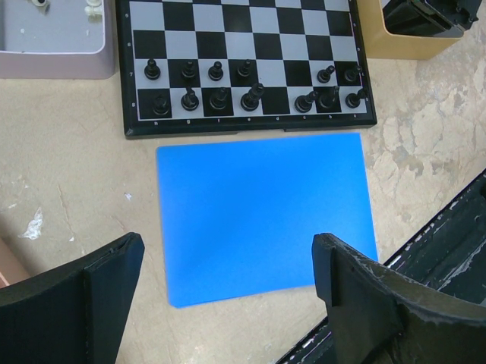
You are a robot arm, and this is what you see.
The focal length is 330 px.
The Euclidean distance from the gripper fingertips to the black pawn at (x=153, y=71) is 24 centimeters.
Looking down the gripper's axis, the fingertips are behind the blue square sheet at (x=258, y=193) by 14 centimeters.
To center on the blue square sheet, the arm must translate right.
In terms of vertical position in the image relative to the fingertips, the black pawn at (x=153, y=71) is further up.
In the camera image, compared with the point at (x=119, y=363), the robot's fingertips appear higher.
